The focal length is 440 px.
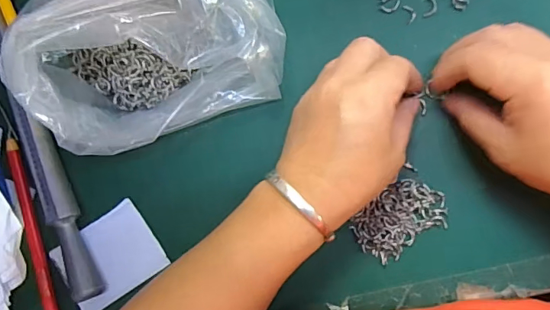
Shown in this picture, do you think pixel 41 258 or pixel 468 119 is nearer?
pixel 468 119

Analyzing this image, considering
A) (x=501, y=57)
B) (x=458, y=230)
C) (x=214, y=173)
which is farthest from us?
(x=214, y=173)

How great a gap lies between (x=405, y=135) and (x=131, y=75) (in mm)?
194

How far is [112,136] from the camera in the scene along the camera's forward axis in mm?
297

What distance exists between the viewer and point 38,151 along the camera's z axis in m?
0.331

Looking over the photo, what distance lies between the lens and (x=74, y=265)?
0.328m

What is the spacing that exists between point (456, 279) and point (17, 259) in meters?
0.276

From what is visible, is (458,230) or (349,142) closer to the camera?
(349,142)

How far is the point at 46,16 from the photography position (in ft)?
0.837

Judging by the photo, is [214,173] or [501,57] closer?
[501,57]

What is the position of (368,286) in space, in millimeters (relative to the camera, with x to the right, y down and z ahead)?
(67, 93, 310)

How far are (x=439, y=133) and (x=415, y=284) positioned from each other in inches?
4.19

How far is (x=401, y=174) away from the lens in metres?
0.306

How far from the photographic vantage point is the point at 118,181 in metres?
0.337

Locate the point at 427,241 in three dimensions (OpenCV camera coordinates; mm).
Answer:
(106, 60, 302)

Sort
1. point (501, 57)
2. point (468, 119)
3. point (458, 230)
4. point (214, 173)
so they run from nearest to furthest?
point (501, 57)
point (468, 119)
point (458, 230)
point (214, 173)

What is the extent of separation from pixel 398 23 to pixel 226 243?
0.629 ft

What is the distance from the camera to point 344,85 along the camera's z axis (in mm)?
252

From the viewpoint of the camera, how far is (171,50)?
279 millimetres

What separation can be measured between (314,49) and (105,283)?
23.1 cm

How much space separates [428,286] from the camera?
0.303 metres

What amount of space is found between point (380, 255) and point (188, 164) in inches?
6.12

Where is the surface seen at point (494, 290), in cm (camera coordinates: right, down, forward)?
(15.1, 9.3, 29.7)
